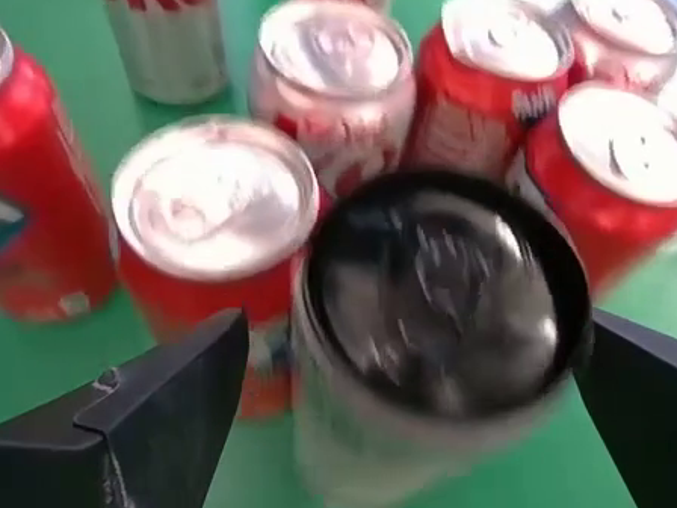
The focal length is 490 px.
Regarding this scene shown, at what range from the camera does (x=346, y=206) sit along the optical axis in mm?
105

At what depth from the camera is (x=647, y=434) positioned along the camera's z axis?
0.078 m

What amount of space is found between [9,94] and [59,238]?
0.058m

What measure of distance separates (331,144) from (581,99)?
95 mm

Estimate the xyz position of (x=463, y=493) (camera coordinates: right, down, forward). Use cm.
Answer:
(5.6, 10.7, 21.5)

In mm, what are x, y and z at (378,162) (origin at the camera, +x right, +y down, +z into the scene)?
(16, -35, 189)

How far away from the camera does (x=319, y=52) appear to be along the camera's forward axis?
175 millimetres

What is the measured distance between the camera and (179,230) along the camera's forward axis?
13.1 centimetres

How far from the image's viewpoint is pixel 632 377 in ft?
0.266

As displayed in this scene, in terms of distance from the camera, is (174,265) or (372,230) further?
(174,265)

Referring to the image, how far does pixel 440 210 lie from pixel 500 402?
0.137ft

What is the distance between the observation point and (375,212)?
105mm

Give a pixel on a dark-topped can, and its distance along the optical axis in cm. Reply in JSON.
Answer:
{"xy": [428, 304], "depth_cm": 9.6}

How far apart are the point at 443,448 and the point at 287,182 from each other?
84 mm

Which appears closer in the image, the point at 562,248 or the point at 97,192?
the point at 562,248

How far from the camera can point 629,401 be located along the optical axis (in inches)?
3.23

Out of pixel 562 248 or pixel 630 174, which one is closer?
pixel 562 248

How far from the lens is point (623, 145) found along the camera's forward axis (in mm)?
166
